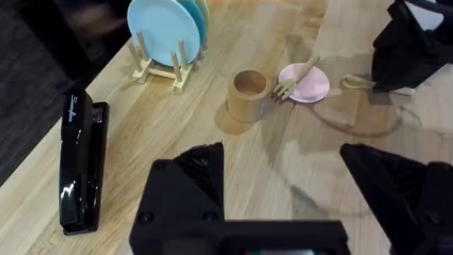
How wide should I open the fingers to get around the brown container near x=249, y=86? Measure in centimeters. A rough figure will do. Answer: Just about 5cm.
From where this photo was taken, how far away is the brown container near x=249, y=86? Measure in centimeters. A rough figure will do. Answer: 38cm from the camera.
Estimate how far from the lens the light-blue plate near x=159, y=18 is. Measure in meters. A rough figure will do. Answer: 0.36m or so.
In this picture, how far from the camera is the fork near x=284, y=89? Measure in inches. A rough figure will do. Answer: 15in from the camera.
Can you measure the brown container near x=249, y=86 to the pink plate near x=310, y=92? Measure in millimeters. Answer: About 100mm.
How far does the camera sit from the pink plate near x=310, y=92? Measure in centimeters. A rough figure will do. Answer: Its depth is about 40cm.
